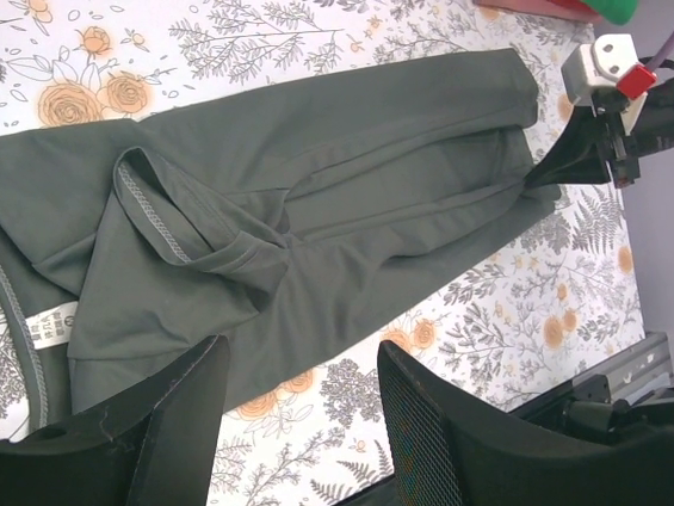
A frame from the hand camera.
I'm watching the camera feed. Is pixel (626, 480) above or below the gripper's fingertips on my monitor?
below

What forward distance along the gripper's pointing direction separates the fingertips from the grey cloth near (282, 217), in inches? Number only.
7.7

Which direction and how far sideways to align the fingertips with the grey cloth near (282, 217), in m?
left 0.016

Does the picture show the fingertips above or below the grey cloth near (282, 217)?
below

